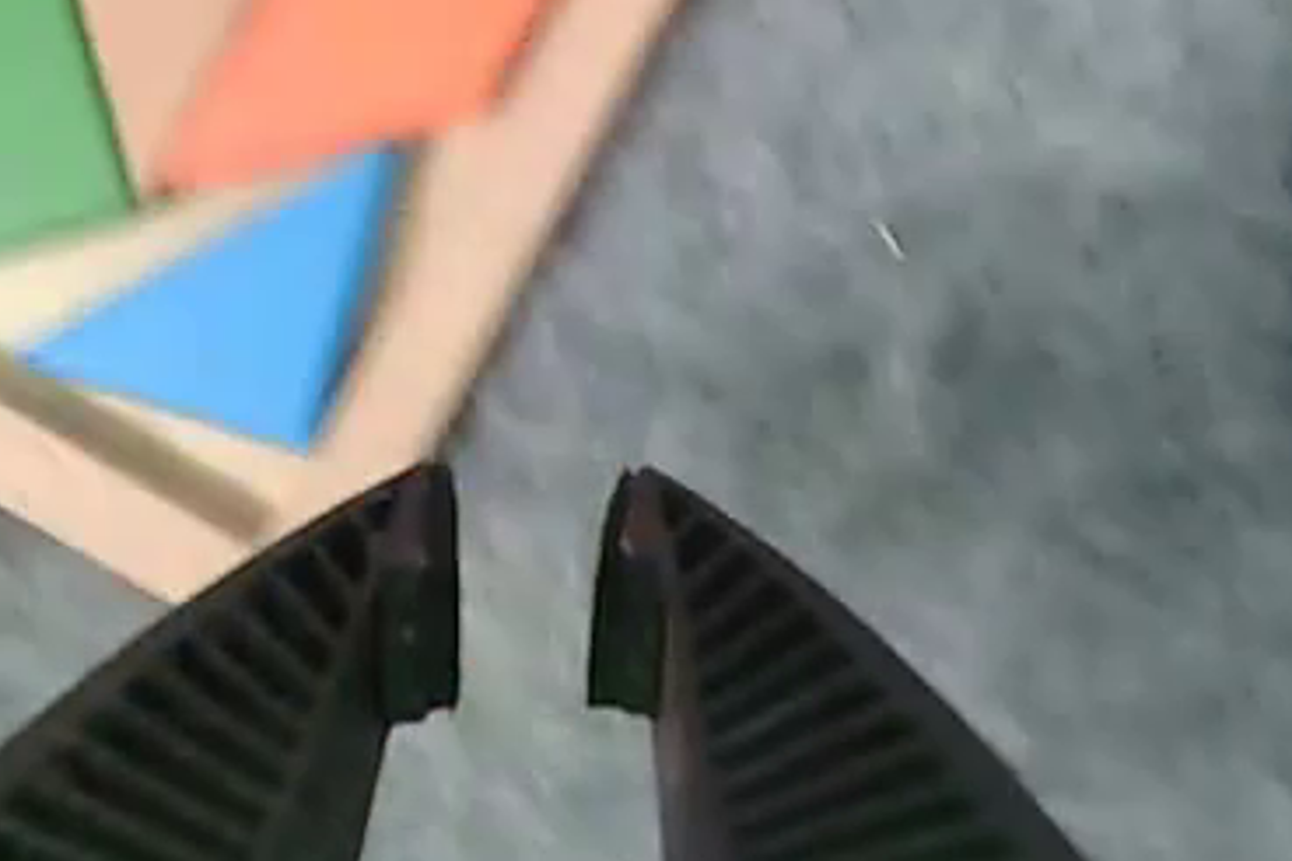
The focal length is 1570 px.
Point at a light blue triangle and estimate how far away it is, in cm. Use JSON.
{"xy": [246, 320], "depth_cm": 17.2}
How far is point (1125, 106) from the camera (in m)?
0.172
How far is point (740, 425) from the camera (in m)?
0.176
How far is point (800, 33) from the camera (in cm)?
17.4
